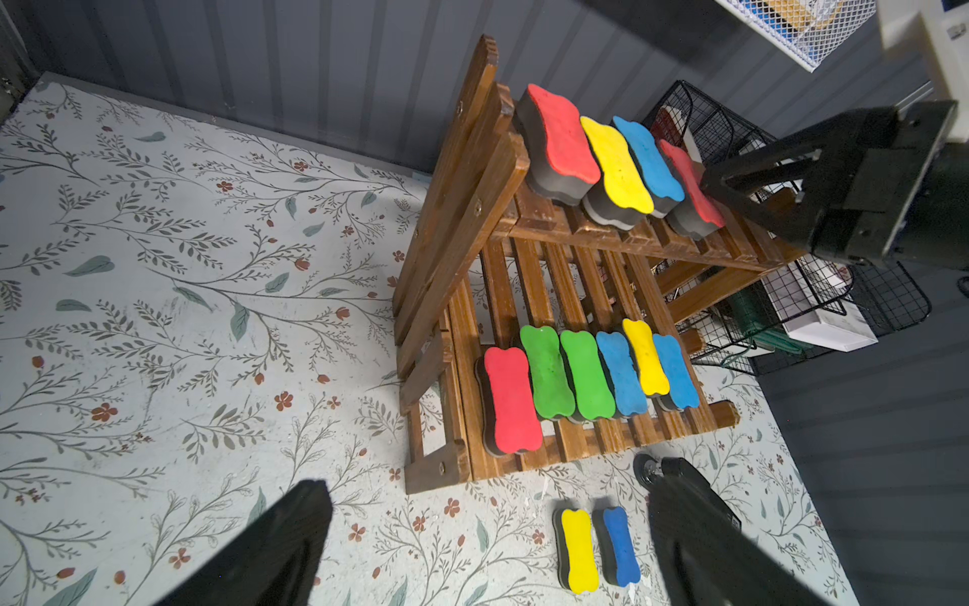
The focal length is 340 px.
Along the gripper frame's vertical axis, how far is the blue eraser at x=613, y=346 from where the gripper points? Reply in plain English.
The gripper's vertical error to the blue eraser at x=613, y=346, expressed in its own frame, is 7.9 centimeters down.

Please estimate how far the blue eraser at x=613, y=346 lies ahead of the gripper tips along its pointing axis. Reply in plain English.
The along-axis distance from the fingertips to the blue eraser at x=613, y=346 works out to 19.1 centimeters.

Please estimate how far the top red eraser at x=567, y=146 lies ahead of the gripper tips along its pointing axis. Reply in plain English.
The along-axis distance from the fingertips to the top red eraser at x=567, y=146 works out to 13.3 centimeters.

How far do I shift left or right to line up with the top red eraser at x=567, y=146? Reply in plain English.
The lateral offset of the top red eraser at x=567, y=146 from the gripper fingertips is 4.4 centimeters to the right.

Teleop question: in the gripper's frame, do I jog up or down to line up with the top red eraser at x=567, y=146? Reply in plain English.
To aim directly at the top red eraser at x=567, y=146, the end effector must shift, in its own frame, up.

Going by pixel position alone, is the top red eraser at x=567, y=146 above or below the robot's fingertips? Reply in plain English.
In the 2D image, the top red eraser at x=567, y=146 is above the robot's fingertips.

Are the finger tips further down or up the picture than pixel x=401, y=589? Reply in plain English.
In the picture, the finger tips appear further up.

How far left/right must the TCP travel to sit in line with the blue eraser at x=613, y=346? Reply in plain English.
The side-to-side move that centers the gripper on the blue eraser at x=613, y=346 is 11.5 centimeters to the right.

